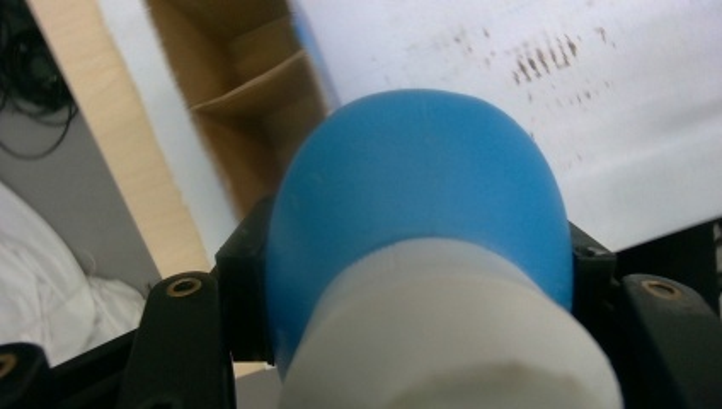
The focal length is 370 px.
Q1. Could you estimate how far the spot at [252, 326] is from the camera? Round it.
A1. About 9 centimeters.

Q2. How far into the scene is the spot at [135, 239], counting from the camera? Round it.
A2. 118 centimeters from the camera.

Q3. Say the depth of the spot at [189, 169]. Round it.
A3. It's roughly 45 centimeters from the lens.

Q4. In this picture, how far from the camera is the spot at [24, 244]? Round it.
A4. Its depth is about 112 centimeters.

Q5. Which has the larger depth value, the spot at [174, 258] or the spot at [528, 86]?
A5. My answer is the spot at [174, 258].

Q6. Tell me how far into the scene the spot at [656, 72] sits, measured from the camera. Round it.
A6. The spot at [656, 72] sits about 40 centimeters away.

